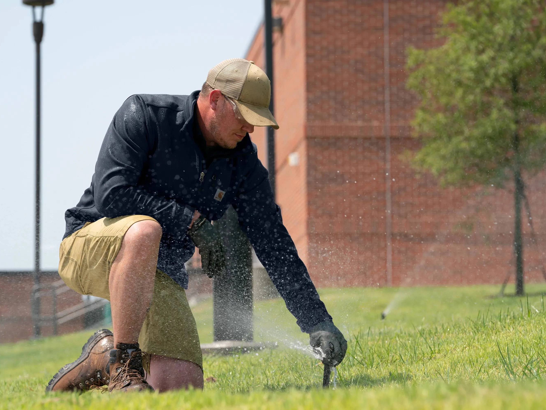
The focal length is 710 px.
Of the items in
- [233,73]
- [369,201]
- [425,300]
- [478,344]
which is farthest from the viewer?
[369,201]

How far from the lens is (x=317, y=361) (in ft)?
15.1

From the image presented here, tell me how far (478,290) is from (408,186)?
4.02 m

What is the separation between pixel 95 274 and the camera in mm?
3650

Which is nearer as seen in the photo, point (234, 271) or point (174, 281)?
point (174, 281)

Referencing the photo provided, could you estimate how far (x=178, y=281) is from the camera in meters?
3.99

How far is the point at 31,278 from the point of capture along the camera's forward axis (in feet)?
59.7

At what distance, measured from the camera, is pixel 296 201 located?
18404 mm

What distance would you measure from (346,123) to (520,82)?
5.02 meters

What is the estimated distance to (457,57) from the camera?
13.4 m

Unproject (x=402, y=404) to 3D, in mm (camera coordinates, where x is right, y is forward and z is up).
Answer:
(366, 1991, -563)

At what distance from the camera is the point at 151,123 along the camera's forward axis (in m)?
3.72

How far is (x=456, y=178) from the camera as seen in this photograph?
13.3 meters

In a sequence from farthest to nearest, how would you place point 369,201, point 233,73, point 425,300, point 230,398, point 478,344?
point 369,201, point 425,300, point 478,344, point 233,73, point 230,398

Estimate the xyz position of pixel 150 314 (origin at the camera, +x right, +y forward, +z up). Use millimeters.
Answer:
(-660, 3805, -591)

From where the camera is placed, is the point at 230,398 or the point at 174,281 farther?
the point at 174,281

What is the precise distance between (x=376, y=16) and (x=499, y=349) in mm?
14773

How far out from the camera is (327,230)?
17105mm

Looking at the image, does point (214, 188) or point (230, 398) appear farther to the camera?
point (214, 188)

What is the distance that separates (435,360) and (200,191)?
172cm

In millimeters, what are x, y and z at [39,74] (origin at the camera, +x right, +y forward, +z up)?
(-3867, 11693, 2152)

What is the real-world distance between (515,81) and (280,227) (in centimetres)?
1065

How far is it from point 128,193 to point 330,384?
4.83 ft
